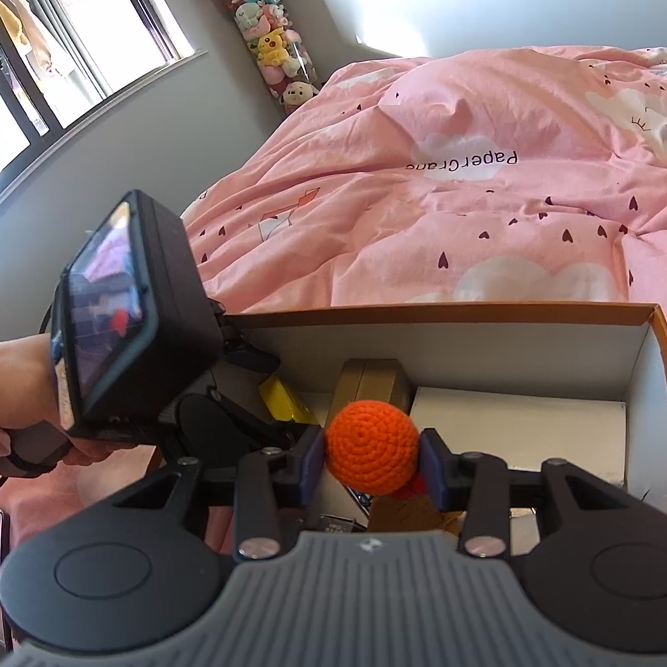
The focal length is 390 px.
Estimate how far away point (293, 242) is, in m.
0.407
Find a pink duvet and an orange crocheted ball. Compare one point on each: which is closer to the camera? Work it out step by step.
Pink duvet: at (566, 172), depth ~ 39.3 cm
Orange crocheted ball: at (372, 440), depth ~ 13.0 cm
Depths: 13.0 < 39.3
Closer: orange crocheted ball
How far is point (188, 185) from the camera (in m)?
1.449
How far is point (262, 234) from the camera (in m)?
0.470
